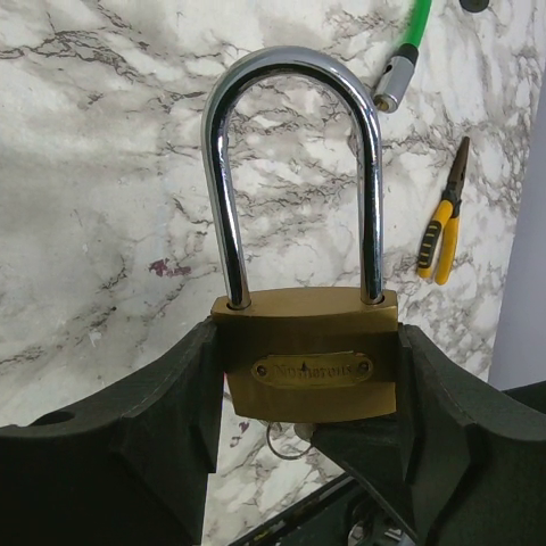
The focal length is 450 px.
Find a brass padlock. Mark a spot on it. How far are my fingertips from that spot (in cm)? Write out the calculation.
Where the fingertips would meet: pixel (313, 335), depth ≈ 14.9 cm
Brass padlock: pixel (308, 353), depth ≈ 13.5 cm
Forward = object depth − fingertip depth = 13.5 − 14.9 = -1.4 cm
Right of the fingertips ≈ -0.1 cm
Down from the fingertips ≈ 0.4 cm
Straight-line distance = √(forward² + right² + down²) = √((-1.4)² + (-0.1)² + 0.4²) = 1.5 cm
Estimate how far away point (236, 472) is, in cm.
31.6
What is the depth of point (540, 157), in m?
0.679
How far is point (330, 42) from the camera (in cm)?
30.4
